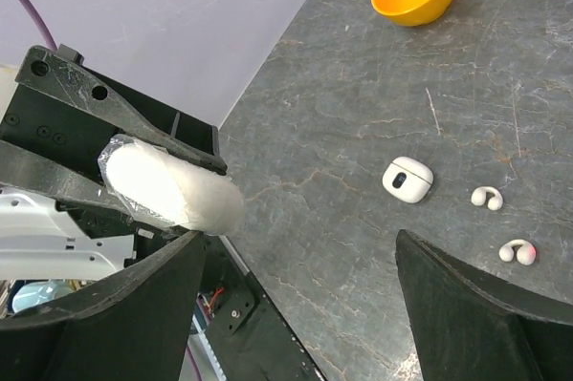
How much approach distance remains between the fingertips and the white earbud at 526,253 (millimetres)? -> 80
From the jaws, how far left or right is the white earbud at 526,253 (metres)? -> right: 0.192
